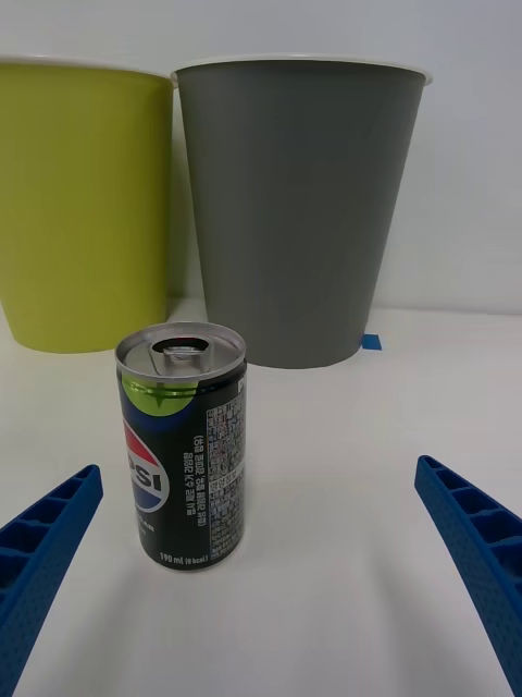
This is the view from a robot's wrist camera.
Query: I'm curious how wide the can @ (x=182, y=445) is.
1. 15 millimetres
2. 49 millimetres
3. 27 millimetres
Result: 2.
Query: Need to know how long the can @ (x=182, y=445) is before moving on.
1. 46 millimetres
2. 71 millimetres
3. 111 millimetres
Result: 3.
